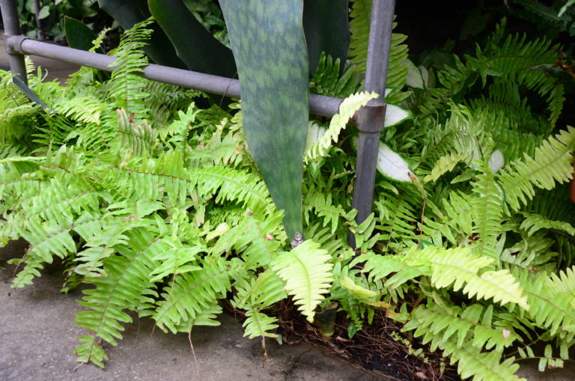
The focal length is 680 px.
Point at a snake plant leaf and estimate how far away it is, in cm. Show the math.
Pixel: (79, 34)
Edges: (64, 19), (103, 53)
Apparent span = √((103 − 64)² + (53 − 19)²) = 52 px
Real span ≈ 14.6 cm
Distance from the camera = focal length × real span ÷ apparent span = 680 × 14.6 ÷ 52 = 190.9 cm
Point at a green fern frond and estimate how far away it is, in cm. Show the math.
Pixel: (450, 273)
Edges: (360, 257), (520, 287)
Apparent span = √((520 − 360)² + (287 − 257)²) = 163 px
Real span ≈ 27.8 cm
Distance from the camera = focal length × real span ÷ apparent span = 680 × 27.8 ÷ 163 = 116.0 cm
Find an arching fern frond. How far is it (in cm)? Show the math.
Pixel: (117, 293)
Edges: (79, 361), (150, 233)
Apparent span = √((150 − 79)² + (361 − 233)²) = 146 px
Real span ≈ 26.0 cm
Distance from the camera = focal length × real span ÷ apparent span = 680 × 26.0 ÷ 146 = 121.1 cm
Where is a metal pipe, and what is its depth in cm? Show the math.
Pixel: (159, 72)
Edges: (7, 43), (337, 108)
Apparent span = √((337 − 7)² + (108 − 43)²) = 336 px
Real span ≈ 75.3 cm
Distance from the camera = focal length × real span ÷ apparent span = 680 × 75.3 ÷ 336 = 152.4 cm
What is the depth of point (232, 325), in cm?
127.9
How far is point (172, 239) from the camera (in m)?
1.262
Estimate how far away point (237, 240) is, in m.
1.273
